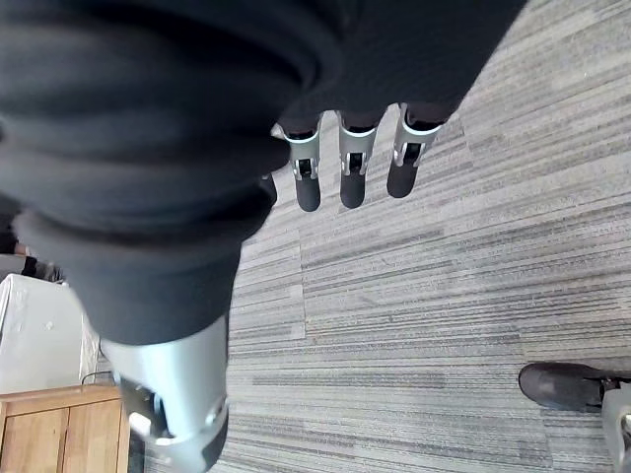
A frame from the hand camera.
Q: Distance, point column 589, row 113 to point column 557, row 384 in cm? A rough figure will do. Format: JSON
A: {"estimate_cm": 44}
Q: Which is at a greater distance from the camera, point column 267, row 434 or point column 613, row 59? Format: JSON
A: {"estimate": "point column 267, row 434"}
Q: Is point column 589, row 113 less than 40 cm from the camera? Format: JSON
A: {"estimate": false}
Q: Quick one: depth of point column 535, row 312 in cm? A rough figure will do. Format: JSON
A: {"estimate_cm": 51}
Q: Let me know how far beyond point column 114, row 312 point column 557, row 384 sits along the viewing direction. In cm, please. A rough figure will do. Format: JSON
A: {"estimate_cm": 39}
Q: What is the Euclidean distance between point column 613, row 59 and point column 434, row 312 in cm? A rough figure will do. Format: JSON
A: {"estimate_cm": 51}
